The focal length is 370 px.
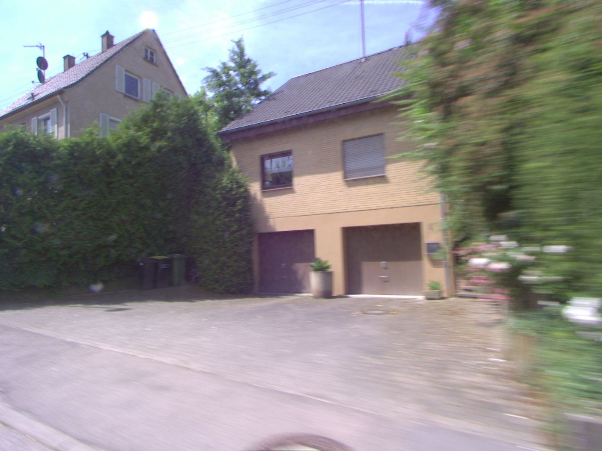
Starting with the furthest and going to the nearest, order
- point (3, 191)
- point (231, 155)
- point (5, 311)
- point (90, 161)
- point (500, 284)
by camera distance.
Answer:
1. point (231, 155)
2. point (90, 161)
3. point (3, 191)
4. point (5, 311)
5. point (500, 284)

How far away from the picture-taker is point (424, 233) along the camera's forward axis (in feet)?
35.8

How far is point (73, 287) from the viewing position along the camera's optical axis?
34.1 ft

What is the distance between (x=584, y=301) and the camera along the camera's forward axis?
3.15 meters

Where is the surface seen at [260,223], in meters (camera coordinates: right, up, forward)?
(-1.47, 0.08, 13.39)

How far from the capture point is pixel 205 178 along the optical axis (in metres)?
13.5

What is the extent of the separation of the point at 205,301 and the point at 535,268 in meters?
8.09

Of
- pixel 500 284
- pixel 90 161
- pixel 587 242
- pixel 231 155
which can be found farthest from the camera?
pixel 231 155

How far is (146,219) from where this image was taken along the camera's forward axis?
472 inches

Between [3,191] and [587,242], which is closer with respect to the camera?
[587,242]

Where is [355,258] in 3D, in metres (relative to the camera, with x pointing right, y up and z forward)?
(1.75, -1.04, 12.10)

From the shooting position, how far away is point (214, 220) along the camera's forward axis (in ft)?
40.8

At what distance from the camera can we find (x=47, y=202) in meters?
9.57

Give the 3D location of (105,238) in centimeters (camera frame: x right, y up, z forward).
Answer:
(-592, -37, 1087)

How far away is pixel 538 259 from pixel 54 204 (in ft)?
35.7

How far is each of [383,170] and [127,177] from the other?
7963 mm

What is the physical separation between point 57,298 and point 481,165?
9.94 meters

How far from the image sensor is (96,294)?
10.4 metres

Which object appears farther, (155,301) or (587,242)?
(155,301)

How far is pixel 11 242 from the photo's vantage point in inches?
352

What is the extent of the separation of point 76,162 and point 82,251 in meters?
2.50

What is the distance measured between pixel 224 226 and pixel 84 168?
442 cm

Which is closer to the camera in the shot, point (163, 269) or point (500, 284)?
point (500, 284)
